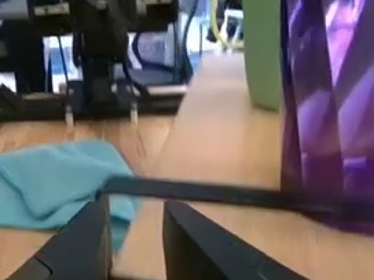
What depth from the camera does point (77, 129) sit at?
2.295 feet

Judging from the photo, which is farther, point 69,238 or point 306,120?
point 306,120

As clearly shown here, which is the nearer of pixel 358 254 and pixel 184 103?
pixel 358 254

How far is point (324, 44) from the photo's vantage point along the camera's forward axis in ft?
0.564

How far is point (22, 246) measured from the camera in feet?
1.321

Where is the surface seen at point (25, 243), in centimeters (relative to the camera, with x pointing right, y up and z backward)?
(-15.4, -10.0, -40.7)

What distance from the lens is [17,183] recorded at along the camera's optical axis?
1.571 ft

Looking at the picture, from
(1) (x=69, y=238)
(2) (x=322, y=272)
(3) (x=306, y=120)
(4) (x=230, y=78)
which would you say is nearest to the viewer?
(1) (x=69, y=238)

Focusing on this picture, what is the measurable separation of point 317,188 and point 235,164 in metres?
0.069

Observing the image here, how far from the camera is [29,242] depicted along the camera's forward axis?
0.410 metres

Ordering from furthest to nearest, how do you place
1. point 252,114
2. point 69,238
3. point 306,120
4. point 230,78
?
1. point 230,78
2. point 252,114
3. point 306,120
4. point 69,238

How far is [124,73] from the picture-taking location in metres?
0.764

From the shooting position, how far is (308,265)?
16.5cm

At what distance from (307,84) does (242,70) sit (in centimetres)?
27.0

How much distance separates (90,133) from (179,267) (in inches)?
24.07

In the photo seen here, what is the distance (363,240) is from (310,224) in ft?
0.062

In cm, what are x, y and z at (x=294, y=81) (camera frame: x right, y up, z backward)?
(4.1, 2.3, -18.7)

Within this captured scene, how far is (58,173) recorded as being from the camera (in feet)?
1.582

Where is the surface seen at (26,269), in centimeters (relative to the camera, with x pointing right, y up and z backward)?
(-2.5, -2.0, -6.6)

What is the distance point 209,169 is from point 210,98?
0.124 meters

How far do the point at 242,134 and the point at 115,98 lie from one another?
1.616 ft

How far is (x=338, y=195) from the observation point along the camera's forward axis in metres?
0.191

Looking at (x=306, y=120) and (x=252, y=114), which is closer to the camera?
(x=306, y=120)
